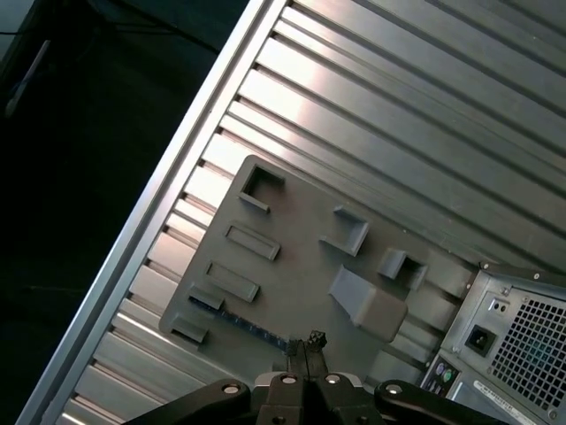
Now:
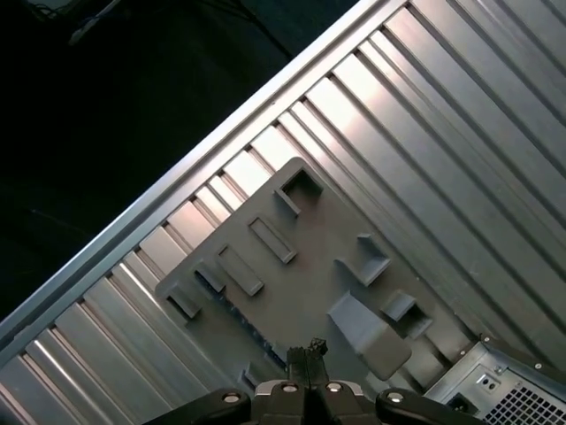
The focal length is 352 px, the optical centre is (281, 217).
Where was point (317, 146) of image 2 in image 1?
[267, 138]
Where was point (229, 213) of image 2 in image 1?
[204, 231]
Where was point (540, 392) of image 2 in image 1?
[546, 300]
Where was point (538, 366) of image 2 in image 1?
[536, 276]
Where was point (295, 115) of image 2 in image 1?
[235, 116]
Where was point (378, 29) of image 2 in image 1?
[286, 5]
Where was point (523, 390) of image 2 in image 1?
[531, 303]
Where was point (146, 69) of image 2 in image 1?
[91, 114]
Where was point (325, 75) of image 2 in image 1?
[251, 67]
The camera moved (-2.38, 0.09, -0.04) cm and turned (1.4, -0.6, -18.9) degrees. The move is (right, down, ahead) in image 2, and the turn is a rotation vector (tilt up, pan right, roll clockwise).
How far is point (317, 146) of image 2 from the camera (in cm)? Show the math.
In image 1: (267, 138)
Lens distortion: small
Corrected for the turn = (267, 138) rotated by (-1.4, 0.6, 18.9) degrees = (295, 147)
Parallax in x = 295 - 317 = -22 px
Pixels from centre = 295 - 281 = 14 px
Depth = (focal length * move right - pixels from centre * move ahead) / parallax = (352 * (-2.38) - 14 * (-0.04)) / (-22) = (-837.76 - (-0.56)) / (-22) = -837.2 / (-22) = 38.1 cm
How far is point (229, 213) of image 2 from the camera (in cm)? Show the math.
In image 1: (204, 231)
Lens distortion: small
Corrected for the turn = (204, 231) rotated by (-1.4, 0.6, 18.9) degrees = (206, 214)
Parallax in x = 206 - 229 = -23 px
Pixels from centre = 206 - 281 = -75 px
Depth = (focal length * move right - pixels from centre * move ahead) / parallax = (352 * (-2.38) - (-75) * (-0.04)) / (-23) = (-837.76 - 3) / (-23) = -840.76 / (-23) = 36.6 cm
